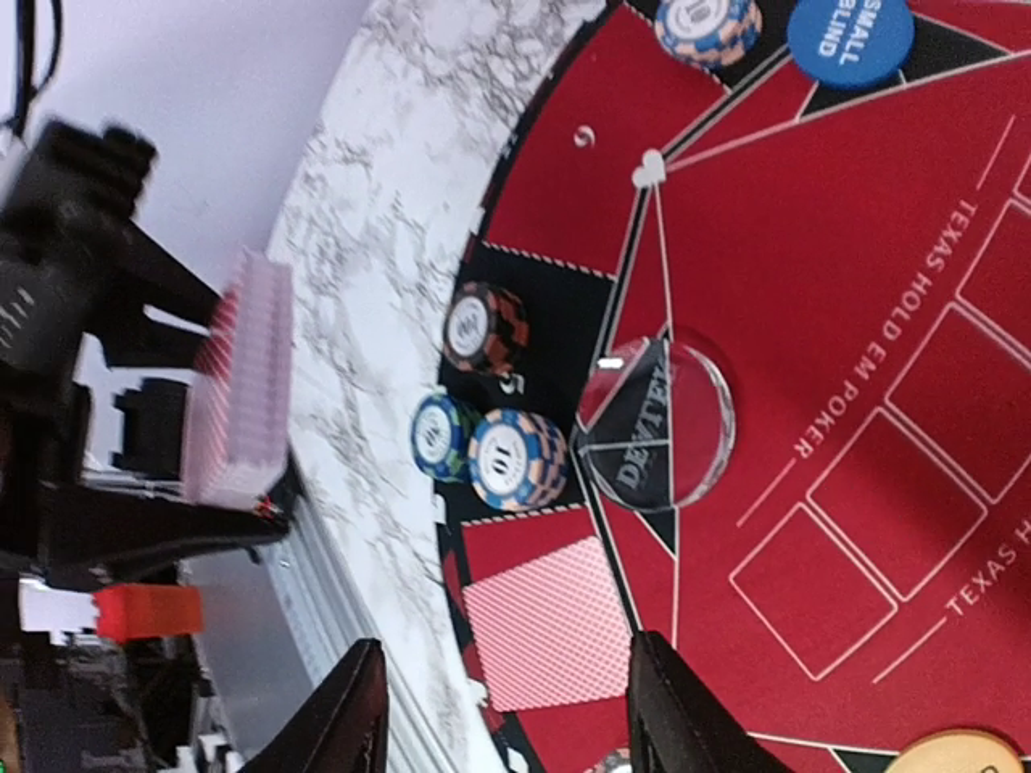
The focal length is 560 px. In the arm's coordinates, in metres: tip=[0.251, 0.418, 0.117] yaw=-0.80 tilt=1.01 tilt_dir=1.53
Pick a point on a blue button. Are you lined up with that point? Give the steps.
Blue button: at (849, 44)
Going straight down, the gripper lands at: (738, 584)
Error right in the image ≈ 0.073 m
Error up in the image ≈ 0.170 m
Image right, in the arm's axes = (cos(yaw), sin(yaw)) = (cos(-0.80), sin(-0.80)) = (0.697, -0.717)
Image up, in the arm's axes = (-sin(yaw), cos(yaw)) = (0.717, 0.697)
Move = error right × image right + error up × image up = 0.073 × (0.697, -0.717) + 0.170 × (0.717, 0.697) = (0.173, 0.066) m
New position = tip + move = (0.251, 0.418) + (0.173, 0.066) = (0.424, 0.484) m
Length of the move = √(0.173² + 0.066²) = 0.185 m
Lined up (within 0.02 m)? 0.185 ≥ 0.02, so no
